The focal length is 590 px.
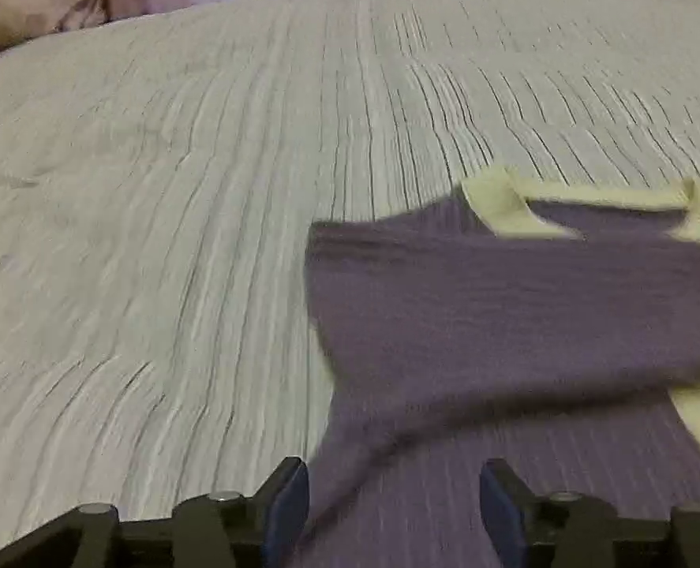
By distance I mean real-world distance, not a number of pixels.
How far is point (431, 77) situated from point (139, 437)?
487mm

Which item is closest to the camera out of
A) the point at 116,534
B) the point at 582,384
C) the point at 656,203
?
the point at 116,534

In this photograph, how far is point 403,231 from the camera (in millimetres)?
375

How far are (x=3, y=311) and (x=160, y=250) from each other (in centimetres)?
13.3

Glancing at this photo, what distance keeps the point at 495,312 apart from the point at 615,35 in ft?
1.944

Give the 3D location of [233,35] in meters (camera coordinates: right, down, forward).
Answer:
(-0.187, -0.390, 0.847)

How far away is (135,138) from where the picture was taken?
22.90 inches

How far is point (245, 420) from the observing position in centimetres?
28.5

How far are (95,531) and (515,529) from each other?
2.84 inches

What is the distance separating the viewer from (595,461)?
22.6cm

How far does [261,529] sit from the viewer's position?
9.2 centimetres

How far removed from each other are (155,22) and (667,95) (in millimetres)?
914

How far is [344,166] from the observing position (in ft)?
1.547

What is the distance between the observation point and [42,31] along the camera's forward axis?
118.5 centimetres

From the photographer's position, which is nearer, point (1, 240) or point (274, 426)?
point (274, 426)

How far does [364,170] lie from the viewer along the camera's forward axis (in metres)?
0.465

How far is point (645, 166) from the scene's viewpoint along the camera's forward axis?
0.432 metres

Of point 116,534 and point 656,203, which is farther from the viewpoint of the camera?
point 656,203

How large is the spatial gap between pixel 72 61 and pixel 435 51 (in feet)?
2.132

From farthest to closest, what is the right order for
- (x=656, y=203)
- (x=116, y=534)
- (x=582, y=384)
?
(x=656, y=203) > (x=582, y=384) > (x=116, y=534)

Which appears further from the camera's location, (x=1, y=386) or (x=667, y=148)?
(x=667, y=148)

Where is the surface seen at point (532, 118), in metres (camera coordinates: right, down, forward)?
(0.166, -0.155, 0.507)

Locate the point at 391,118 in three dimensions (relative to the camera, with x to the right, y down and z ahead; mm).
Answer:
(37, -157, 536)
